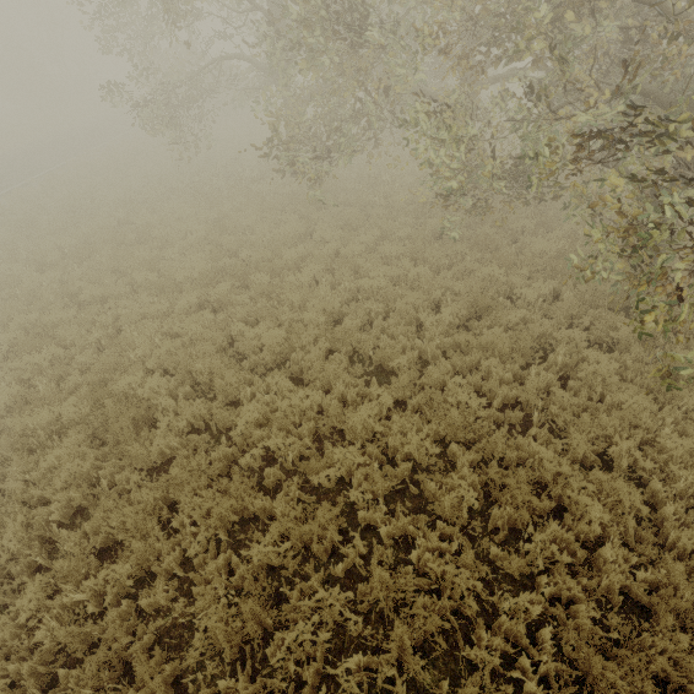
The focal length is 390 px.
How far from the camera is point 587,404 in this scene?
618 centimetres

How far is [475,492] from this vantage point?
195 inches

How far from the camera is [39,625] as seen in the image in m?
4.64

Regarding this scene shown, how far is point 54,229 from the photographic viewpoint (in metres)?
13.9

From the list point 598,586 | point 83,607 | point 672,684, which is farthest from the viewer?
point 83,607

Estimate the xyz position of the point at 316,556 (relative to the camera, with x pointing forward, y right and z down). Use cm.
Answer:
(501, -37, 262)

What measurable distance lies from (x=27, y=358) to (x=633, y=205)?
34.8 ft

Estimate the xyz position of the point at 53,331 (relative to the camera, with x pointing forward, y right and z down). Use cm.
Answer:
(912, -666, -36)

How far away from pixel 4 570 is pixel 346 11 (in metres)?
11.2

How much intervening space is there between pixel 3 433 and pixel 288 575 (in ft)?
19.0

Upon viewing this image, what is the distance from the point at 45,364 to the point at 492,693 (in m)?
9.10

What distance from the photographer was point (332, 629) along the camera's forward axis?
179 inches

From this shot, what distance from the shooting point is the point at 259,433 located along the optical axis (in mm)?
6422

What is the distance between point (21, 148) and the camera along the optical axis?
87.4 feet

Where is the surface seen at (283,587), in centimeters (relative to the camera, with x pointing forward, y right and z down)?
(492, -77, 296)

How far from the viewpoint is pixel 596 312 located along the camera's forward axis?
7.65m

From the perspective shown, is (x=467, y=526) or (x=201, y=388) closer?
(x=467, y=526)

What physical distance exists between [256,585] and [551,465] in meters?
3.88

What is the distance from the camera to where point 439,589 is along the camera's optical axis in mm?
4699

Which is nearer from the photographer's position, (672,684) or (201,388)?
(672,684)

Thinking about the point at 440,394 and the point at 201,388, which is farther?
the point at 201,388

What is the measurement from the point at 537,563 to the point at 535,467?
4.23ft

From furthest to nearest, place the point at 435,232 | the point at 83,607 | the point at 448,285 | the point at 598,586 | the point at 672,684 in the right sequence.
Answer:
the point at 435,232, the point at 448,285, the point at 83,607, the point at 598,586, the point at 672,684
